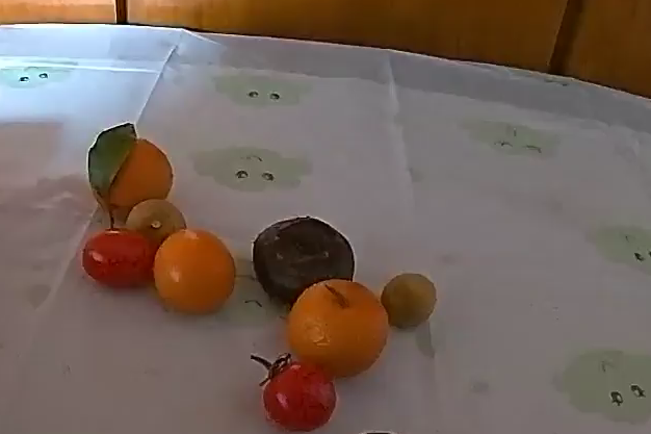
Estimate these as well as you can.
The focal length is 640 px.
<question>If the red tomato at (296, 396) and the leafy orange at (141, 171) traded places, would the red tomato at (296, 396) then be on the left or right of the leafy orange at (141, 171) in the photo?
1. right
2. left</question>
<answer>2.</answer>
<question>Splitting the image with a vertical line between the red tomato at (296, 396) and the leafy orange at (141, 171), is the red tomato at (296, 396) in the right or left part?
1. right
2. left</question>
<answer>1.</answer>
